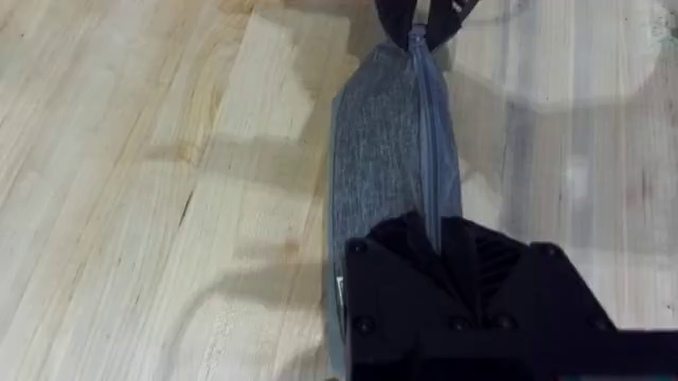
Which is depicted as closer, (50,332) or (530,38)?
(50,332)

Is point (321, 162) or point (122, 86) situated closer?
point (321, 162)

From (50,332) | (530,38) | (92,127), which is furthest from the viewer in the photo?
(530,38)

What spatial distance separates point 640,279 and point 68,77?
0.469m

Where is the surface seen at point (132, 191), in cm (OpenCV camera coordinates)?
(-15.3, -0.3, 29.2)

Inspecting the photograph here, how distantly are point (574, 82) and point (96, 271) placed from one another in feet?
1.310

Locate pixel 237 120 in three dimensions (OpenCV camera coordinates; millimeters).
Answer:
(-79, -60, 310)

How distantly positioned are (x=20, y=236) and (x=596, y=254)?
0.417 m

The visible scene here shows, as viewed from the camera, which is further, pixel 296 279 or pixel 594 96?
pixel 594 96

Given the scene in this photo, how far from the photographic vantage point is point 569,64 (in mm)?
326

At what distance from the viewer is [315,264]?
274mm

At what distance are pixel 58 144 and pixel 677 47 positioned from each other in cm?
51.9

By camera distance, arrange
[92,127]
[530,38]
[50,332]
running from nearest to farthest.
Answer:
[50,332], [92,127], [530,38]

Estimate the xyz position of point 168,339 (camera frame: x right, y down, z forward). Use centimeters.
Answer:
(-11.2, 9.7, 25.9)

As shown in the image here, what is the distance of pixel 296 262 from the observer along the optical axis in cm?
27.4

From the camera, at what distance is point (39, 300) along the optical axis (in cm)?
26.7

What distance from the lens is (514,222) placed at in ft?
0.928

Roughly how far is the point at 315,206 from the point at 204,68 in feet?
0.508

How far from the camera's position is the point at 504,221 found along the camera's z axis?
0.930ft

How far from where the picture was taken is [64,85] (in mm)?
322

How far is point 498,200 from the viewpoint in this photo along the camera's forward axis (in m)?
0.289

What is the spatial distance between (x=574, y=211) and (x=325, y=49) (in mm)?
236

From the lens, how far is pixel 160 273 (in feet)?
0.893
